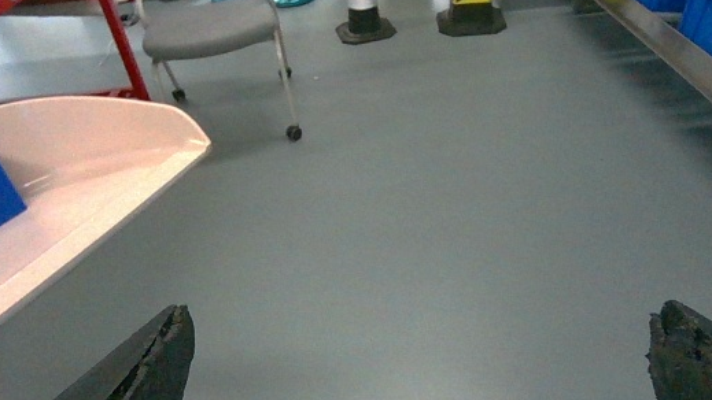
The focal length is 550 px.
Question: How far is the tray @ x=66, y=171 displaced sideways from the gripper fingers in cm? Roughly is fine.
Answer: Left 22 centimeters

Question: What distance separates the tray @ x=66, y=171 from the camera in cm? Roughly is fine.
Answer: 38 centimeters

